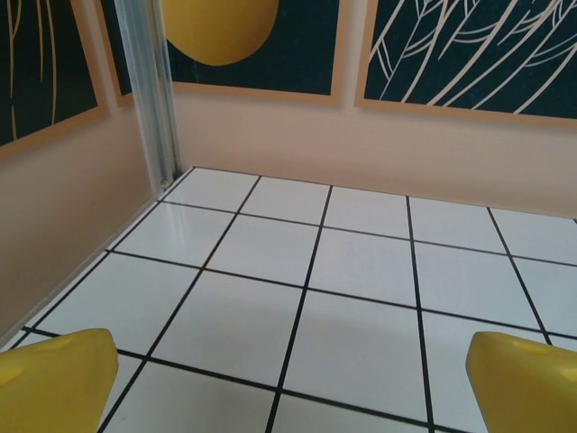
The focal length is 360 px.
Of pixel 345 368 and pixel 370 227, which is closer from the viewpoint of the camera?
pixel 345 368

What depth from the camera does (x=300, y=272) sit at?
339 millimetres

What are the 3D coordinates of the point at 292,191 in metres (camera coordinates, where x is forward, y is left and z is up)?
(0.467, -0.008, 0.035)

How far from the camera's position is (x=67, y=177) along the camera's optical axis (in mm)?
366

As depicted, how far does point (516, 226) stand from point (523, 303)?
134 mm

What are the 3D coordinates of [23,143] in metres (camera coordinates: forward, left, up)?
(0.317, 0.236, 0.067)

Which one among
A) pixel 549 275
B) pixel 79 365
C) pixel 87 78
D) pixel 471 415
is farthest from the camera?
pixel 87 78

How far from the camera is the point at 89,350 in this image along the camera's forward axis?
0.273 ft

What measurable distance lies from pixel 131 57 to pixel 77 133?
12.7 centimetres

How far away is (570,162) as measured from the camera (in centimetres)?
42.4

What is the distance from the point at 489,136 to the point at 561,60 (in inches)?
3.85

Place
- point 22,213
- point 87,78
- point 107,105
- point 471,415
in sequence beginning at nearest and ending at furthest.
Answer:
point 471,415 → point 22,213 → point 87,78 → point 107,105

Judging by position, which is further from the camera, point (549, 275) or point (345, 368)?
point (549, 275)

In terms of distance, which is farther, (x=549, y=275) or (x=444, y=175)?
(x=444, y=175)

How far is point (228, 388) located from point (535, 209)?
1.440 feet

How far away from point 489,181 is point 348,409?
1.174 feet

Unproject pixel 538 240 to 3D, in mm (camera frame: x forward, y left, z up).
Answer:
(393, -281, -24)

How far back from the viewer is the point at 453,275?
1.124 feet

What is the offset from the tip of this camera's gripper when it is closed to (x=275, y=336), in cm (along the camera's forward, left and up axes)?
(18.3, 1.0, -5.8)

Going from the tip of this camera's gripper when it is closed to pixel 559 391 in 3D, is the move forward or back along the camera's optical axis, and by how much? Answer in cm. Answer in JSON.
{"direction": "back", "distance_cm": 2.9}

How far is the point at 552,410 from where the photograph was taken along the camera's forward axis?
0.218ft

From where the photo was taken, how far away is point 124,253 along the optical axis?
0.354 meters

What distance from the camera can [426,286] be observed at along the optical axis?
12.93 inches

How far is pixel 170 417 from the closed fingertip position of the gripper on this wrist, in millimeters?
175

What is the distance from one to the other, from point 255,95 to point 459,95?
249mm

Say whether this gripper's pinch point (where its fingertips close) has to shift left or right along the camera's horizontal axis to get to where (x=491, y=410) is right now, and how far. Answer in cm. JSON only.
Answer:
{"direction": "right", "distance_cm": 4.8}

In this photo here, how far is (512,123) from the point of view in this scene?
416 mm
